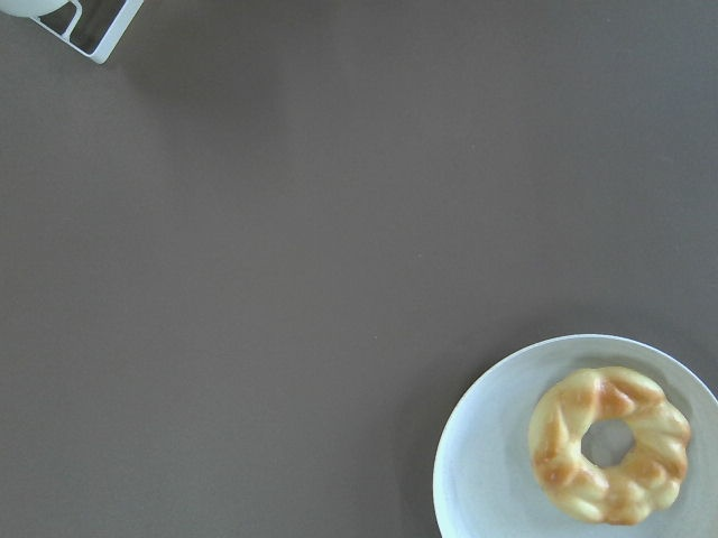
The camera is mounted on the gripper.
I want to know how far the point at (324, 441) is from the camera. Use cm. 37.1 cm
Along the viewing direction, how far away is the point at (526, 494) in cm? 36.5 cm
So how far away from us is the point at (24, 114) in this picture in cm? 37.1 cm
